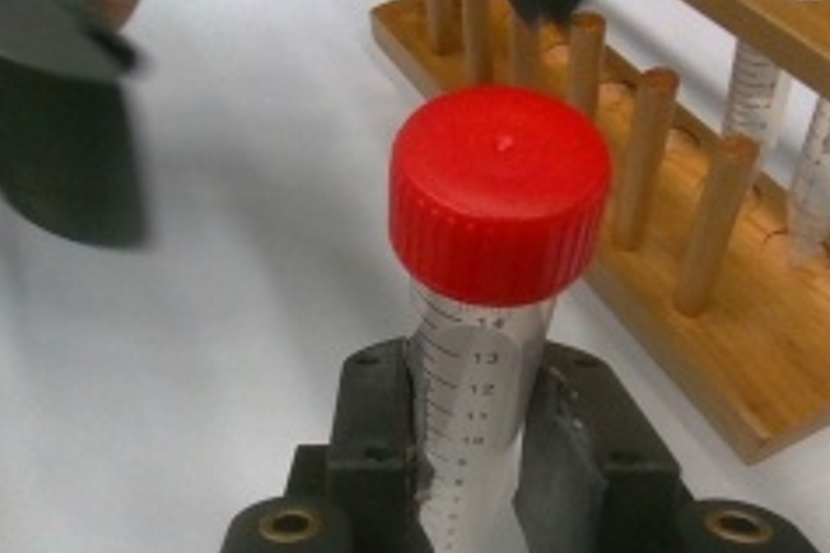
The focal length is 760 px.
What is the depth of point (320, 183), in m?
0.286
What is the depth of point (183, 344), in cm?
24.7
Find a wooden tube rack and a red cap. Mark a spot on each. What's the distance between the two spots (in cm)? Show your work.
Wooden tube rack: pixel (807, 337), depth ~ 20.8 cm
Red cap: pixel (502, 166), depth ~ 5.9 cm
Gap across the image ~ 10.5 cm
Depth gap = 20.8 - 5.9 = 14.9 cm
Total distance = sqrt(gap across the image**2 + depth gap**2) = sqrt(10.5**2 + 14.9**2) = 18.2 cm
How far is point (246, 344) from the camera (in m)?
0.245
